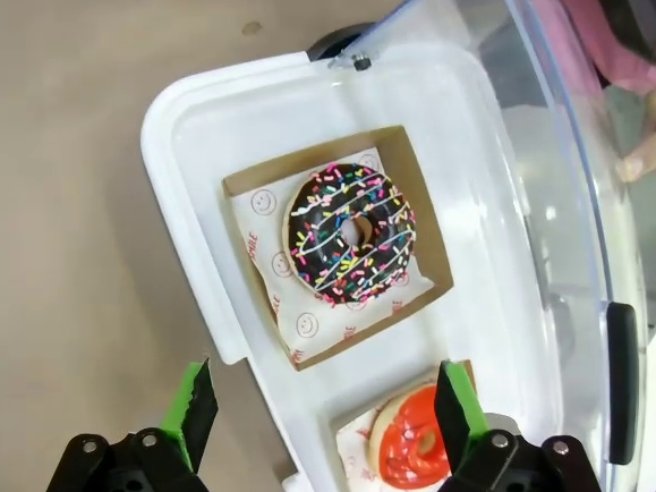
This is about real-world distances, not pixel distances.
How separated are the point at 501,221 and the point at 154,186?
0.309 metres

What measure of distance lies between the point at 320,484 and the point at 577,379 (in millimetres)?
325

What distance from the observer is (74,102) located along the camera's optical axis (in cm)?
22.8

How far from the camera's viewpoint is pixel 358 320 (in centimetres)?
29.0

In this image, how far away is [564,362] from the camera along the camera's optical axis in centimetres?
40.1

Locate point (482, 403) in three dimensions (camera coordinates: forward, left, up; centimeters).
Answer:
(36.1, -15.1, -15.2)

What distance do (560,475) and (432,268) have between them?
0.244 m

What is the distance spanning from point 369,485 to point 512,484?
25.5 centimetres

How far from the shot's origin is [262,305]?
0.870 feet

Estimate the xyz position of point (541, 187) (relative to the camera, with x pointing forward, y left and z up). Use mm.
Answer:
(369, -212, 59)

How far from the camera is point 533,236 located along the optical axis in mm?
377

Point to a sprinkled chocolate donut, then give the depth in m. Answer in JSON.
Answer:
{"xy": [349, 234], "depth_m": 0.277}

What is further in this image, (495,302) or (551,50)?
(495,302)

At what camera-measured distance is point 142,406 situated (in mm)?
243

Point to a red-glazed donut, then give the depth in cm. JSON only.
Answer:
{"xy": [412, 441], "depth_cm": 28.5}

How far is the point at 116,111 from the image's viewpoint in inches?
9.46

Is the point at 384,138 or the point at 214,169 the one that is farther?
the point at 384,138

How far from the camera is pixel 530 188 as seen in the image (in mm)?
372

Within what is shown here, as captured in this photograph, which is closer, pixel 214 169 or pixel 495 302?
pixel 214 169
